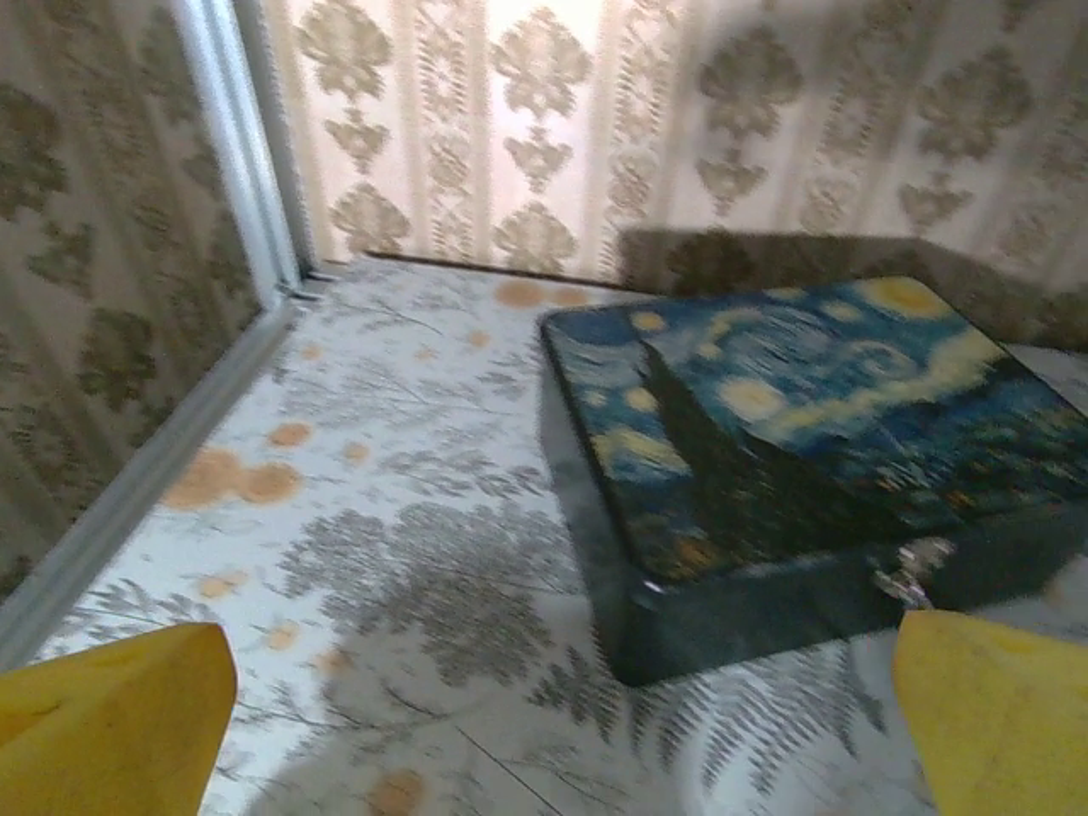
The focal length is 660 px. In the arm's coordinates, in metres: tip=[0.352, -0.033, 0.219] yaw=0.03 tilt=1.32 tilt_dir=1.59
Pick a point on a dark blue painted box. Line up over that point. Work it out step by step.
Dark blue painted box: pixel (753, 449)
Going straight down, the gripper lands: below the picture
Gap right in the picture ≈ 0.093 m
Gap up in the picture ≈ 0.162 m
Picture right, in the arm's axes = (cos(yaw), sin(yaw)) = (cos(0.03), sin(0.03)) = (1.000, 0.030)
Picture up, in the arm's axes = (-sin(yaw), cos(yaw)) = (-0.030, 1.000)
Move = gap right × picture right + gap up × picture up = 0.093 × (1.000, 0.030) + 0.162 × (-0.030, 1.000) = (0.088, 0.165) m
Goal = tip + move = (0.352, -0.033) + (0.088, 0.165) = (0.440, 0.132) m
Length of the move = √(0.088² + 0.165²) = 0.187 m
Lined up to begin with (within 0.02 m)? 0.187 ≥ 0.02, so no
